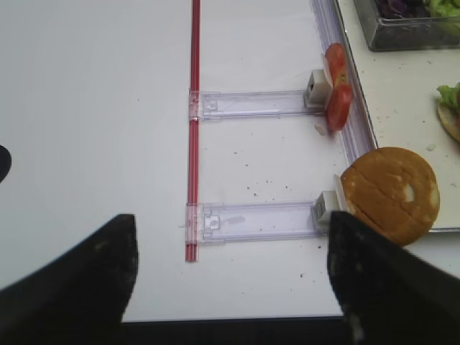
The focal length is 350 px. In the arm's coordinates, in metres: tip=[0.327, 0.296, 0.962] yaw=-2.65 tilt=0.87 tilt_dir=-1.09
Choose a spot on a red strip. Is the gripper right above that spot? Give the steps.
Red strip: at (192, 247)
Going straight down, the gripper lands at: (227, 303)
Error right in the image ≈ -0.033 m
Error up in the image ≈ 0.048 m
Image right, in the arm's axes = (cos(yaw), sin(yaw)) = (cos(-2.65), sin(-2.65)) = (-0.882, -0.472)
Image up, in the arm's axes = (-sin(yaw), cos(yaw)) = (0.472, -0.882)
Move = error right · image right + error up · image up = -0.033 · (-0.882, -0.472) + 0.048 · (0.472, -0.882) = (0.052, -0.027) m
New position = tip + move = (0.327, 0.296) + (0.052, -0.027) = (0.379, 0.269) m
Distance to move = √(0.052² + (-0.027)²) = 0.059 m
Lined up (within 0.02 m)? 0.059 ≥ 0.02, so no
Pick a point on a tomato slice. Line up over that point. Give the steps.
Tomato slice: at (338, 111)
Going straight down, the gripper lands at: (227, 303)
Error right in the image ≈ 0.109 m
Error up in the image ≈ 0.169 m
Image right, in the arm's axes = (cos(yaw), sin(yaw)) = (cos(-2.65), sin(-2.65)) = (-0.882, -0.472)
Image up, in the arm's axes = (-sin(yaw), cos(yaw)) = (0.472, -0.882)
Move = error right · image right + error up · image up = 0.109 · (-0.882, -0.472) + 0.169 · (0.472, -0.882) = (-0.016, -0.201) m
New position = tip + move = (0.327, 0.296) + (-0.016, -0.201) = (0.311, 0.095) m
Distance to move = √((-0.016)² + (-0.201)²) = 0.202 m
Lined up already (within 0.02 m)? 0.202 ≥ 0.02, so no
